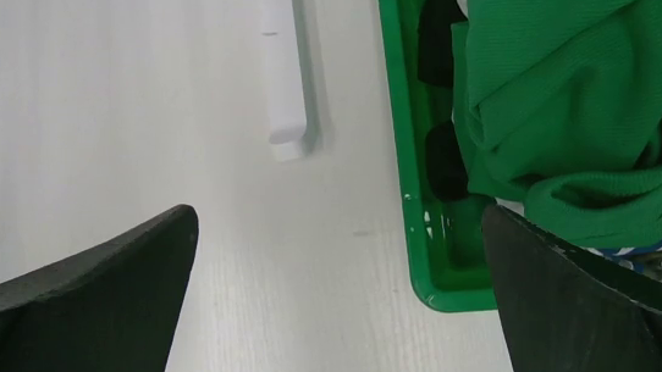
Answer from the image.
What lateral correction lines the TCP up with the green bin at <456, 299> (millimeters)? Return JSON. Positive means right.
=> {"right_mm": 60}
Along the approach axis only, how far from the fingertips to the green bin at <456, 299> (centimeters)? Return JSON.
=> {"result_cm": 2.1}
